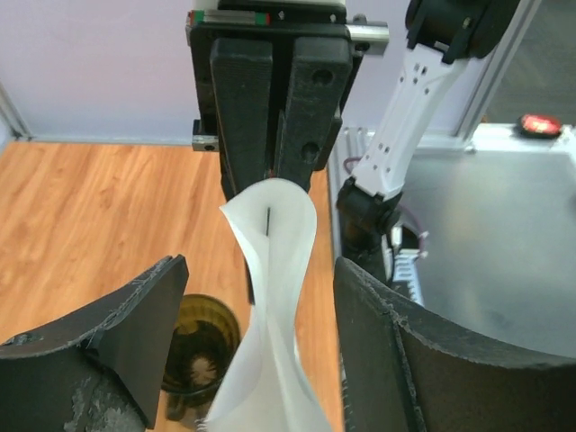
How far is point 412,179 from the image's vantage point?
0.79 metres

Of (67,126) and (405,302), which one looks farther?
(67,126)

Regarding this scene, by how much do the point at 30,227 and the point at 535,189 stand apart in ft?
3.16

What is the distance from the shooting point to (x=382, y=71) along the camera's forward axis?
2.582ft

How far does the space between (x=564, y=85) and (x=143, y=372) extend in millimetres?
3133

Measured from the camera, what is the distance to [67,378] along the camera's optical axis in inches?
2.28

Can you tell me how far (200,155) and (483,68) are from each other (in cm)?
57.7

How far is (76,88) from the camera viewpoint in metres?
0.80

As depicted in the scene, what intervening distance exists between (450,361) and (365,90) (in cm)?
82.0

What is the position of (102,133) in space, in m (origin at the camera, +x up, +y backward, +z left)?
(0.196, -0.893, 0.442)

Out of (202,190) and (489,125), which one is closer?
(202,190)

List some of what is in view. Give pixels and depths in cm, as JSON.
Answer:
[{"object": "dripper", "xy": [199, 352], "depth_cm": 45.2}, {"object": "filter", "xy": [271, 261], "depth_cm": 13.0}]

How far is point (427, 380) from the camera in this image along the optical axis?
0.228 ft

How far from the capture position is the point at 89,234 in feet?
2.22

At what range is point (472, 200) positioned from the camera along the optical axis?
0.76 meters

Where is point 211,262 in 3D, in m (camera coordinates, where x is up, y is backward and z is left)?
(-0.078, -0.650, 0.131)

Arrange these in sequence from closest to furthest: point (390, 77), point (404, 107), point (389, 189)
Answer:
point (404, 107) < point (389, 189) < point (390, 77)

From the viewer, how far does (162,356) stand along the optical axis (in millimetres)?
119
